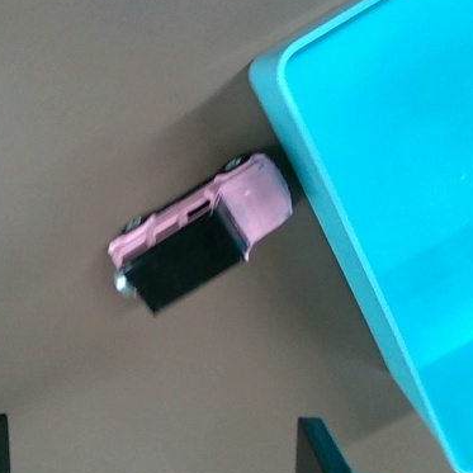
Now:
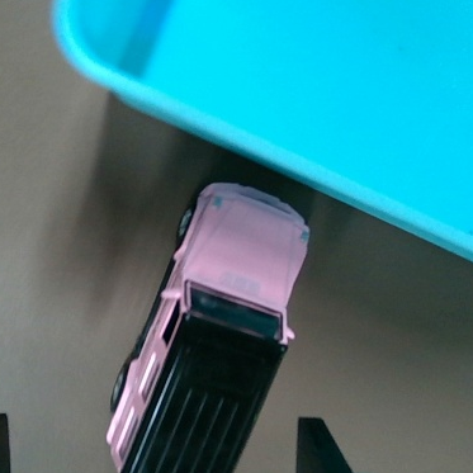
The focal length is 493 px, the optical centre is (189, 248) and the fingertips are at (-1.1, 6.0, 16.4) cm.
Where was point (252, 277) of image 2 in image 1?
[250, 215]
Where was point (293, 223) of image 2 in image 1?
[287, 204]
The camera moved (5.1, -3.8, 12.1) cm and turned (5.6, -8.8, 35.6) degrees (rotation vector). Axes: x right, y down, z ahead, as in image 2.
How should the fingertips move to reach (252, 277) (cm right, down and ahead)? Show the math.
Match in image 1: (250, 215)
Lens distortion: small
With the camera's turn undone = (250, 215) rotated by (-5.6, 8.8, -35.6) degrees = (307, 207)
Parallax in y = 207 − 277 = -70 px
Pixels from centre = 207 − 248 = -41 px
Depth = (focal length × move down − pixels from centre × move ahead) ÷ parallax = (493 × (-3.8) − (-41) × 12.1) ÷ (-70) = (-1873.4 − (-496.1)) ÷ (-70) = -1377.3 ÷ (-70) = 19.7 cm
Right of the camera = (x − centre x) × depth ÷ focal length = (252 − 189) × 19.7 ÷ 493 = 2.5 cm
Down from the camera = (y − centre y) × depth ÷ focal length = (277 − 248) × 19.7 ÷ 493 = 1.2 cm
Offset = (right, down, depth) − fingertips = (2.5, 1.2, 19.7) − (-1.1, 6.0, 16.4) = (3.6, -4.8, 3.3) cm
Between the fingers? no
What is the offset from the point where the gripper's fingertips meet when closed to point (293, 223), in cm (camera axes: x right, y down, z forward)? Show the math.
Match in image 1: (287, 204)
Lens distortion: small
With the camera's turn undone = (287, 204) rotated by (-5.6, 8.8, -35.6) degrees = (331, 175)
Parallax in y = 175 − 223 = -48 px
Pixels from centre = 175 − 248 = -73 px
Depth = (focal length × move down − pixels from centre × move ahead) ÷ parallax = (493 × (-3.8) − (-73) × 12.1) ÷ (-48) = (-1873.4 − (-883.3)) ÷ (-48) = -990.1 ÷ (-48) = 20.6 cm
Right of the camera = (x − centre x) × depth ÷ focal length = (293 − 189) × 20.6 ÷ 493 = 4.3 cm
Down from the camera = (y − centre y) × depth ÷ focal length = (223 − 248) × 20.6 ÷ 493 = -1.0 cm
Offset = (right, down, depth) − fingertips = (4.3, -1.0, 20.6) − (-1.1, 6.0, 16.4) = (5.4, -7.0, 4.2) cm
Between the fingers? no
